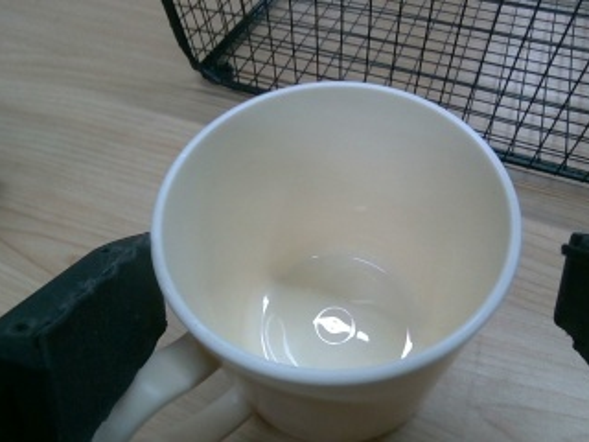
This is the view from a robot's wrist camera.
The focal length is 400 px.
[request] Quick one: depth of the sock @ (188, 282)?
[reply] Not in the image.
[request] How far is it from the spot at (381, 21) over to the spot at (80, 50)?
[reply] 8.6 inches.
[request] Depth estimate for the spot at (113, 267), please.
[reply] 2.9 inches.
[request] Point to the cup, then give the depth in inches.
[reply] (335, 256), 6.5 inches
